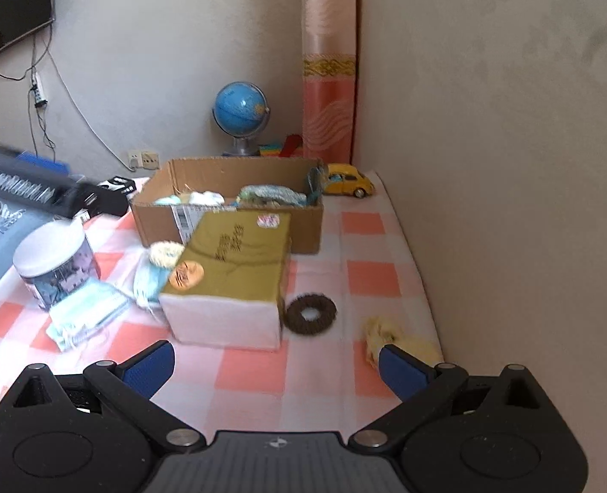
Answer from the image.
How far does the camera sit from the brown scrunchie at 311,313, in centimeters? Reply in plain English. From the lens, the brown scrunchie at 311,313 is about 28.9 centimeters away.
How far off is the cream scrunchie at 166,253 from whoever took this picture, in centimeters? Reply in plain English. The camera is separated from the cream scrunchie at 166,253 by 30.0 centimeters.
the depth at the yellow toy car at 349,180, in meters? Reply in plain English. The depth of the yellow toy car at 349,180 is 0.483 meters.
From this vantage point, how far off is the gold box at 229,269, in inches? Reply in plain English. The z-distance from the camera to the gold box at 229,269 is 9.8 inches.
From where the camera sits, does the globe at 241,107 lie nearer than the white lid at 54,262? No.
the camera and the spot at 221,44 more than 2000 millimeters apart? No.
